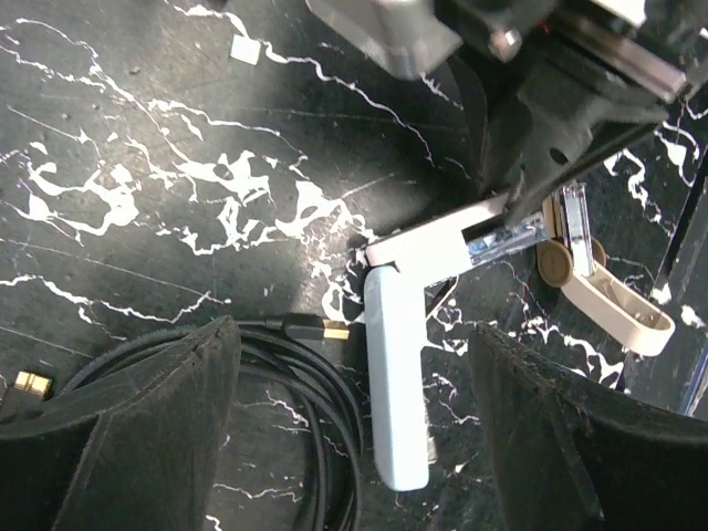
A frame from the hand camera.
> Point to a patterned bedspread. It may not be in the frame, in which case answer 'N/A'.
N/A
> Locate a small white block with one point. It may not be in the frame, in which case answer 'N/A'.
[245, 50]
